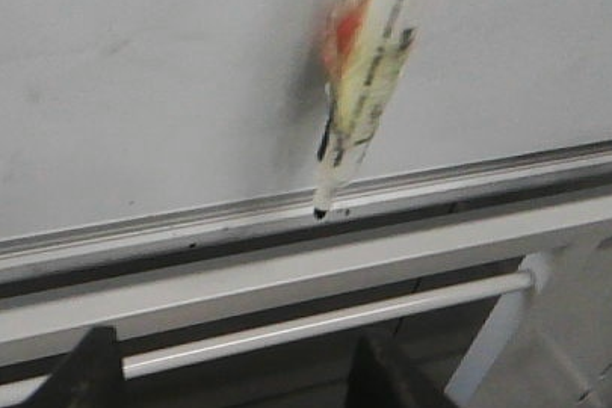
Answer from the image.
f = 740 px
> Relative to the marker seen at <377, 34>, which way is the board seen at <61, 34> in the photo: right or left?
left
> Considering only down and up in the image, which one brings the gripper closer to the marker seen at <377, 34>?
up
